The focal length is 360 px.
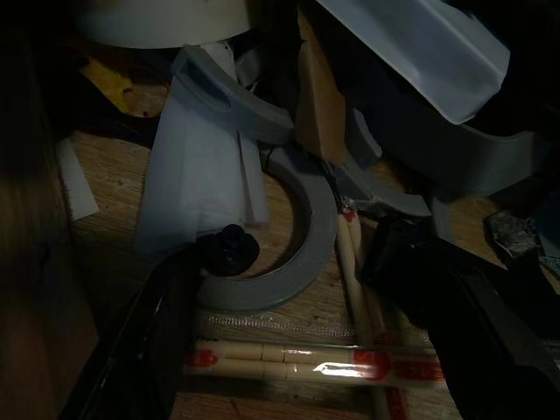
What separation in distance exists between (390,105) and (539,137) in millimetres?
51

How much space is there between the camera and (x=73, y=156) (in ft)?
0.38

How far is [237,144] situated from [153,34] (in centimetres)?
4.5

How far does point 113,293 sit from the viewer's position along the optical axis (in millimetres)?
100

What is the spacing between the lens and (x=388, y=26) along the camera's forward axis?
0.348ft

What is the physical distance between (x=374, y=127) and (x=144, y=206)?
9.0 centimetres

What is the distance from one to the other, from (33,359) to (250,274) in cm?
5.8

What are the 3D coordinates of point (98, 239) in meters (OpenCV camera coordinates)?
(-0.055, 0.010, 0.106)

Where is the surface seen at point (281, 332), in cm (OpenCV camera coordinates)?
(0.1, 3.8, 10.6)

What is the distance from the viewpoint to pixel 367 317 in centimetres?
11.3

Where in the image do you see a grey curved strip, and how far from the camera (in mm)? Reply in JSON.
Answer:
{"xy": [320, 232], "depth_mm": 114}

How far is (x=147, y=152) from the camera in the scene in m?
0.12

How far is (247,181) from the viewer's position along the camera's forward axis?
11.4cm

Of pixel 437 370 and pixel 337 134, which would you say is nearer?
pixel 437 370

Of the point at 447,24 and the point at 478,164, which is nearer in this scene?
the point at 447,24

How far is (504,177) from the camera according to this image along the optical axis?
0.13m

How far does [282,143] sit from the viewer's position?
0.12 metres
